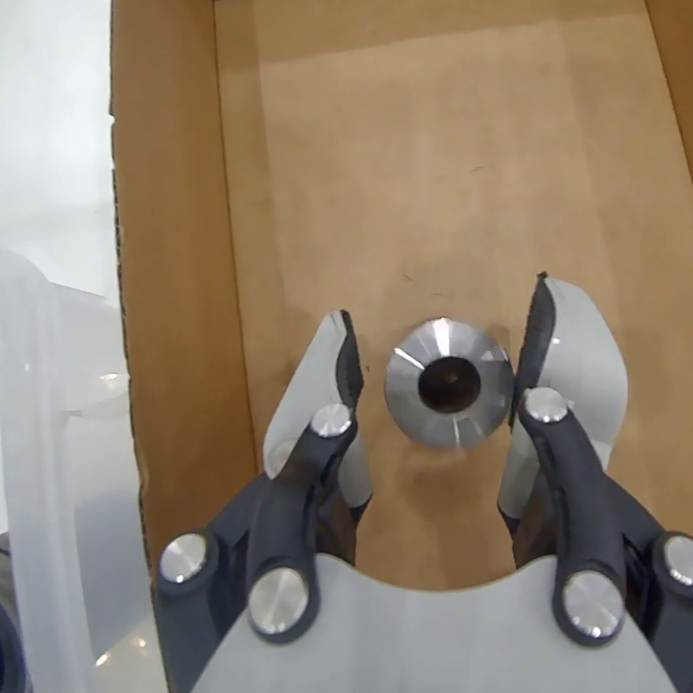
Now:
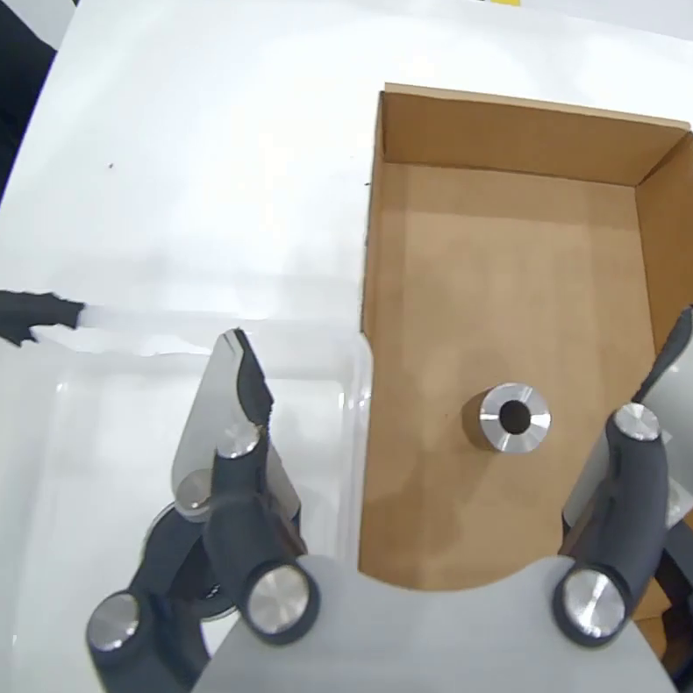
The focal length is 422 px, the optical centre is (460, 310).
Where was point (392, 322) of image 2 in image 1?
[263, 240]
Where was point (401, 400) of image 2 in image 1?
[295, 355]
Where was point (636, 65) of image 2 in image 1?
out of view
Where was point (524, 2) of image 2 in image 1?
out of view
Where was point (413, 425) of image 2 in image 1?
hidden
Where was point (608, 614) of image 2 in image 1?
on the gripper
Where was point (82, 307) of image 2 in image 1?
out of view
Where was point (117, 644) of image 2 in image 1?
on the gripper
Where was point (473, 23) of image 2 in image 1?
out of view
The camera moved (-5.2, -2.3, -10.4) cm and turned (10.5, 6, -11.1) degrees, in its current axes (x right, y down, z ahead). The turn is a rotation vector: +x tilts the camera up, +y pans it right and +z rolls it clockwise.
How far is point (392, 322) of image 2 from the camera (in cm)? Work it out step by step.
Same point in image 1: (263, 240)
Lens distortion: small
With the camera's turn undone = (263, 240) rotated by (-10.5, -6, 11.1) degrees = (222, 274)
Disparity in x = 222 - 392 = -170 px
Pixels from centre = 222 - 460 = -238 px
Depth = (focal length * move right - pixels from centre * move ahead) / disparity = (422 * (-5.2) - (-238) * (-10.4)) / (-170) = (-2194.4 - 2475.2) / (-170) = -4669.6 / (-170) = 27.5 cm
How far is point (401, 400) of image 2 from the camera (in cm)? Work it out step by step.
Same point in image 1: (295, 355)
Lens distortion: small
With the camera's turn undone = (295, 355) rotated by (-10.5, -6, 11.1) degrees = (222, 399)
Disparity in x = 222 - 401 = -179 px
Pixels from centre = 222 - 460 = -238 px
Depth = (focal length * move right - pixels from centre * move ahead) / disparity = (422 * (-5.2) - (-238) * (-10.4)) / (-179) = (-2194.4 - 2475.2) / (-179) = -4669.6 / (-179) = 26.1 cm
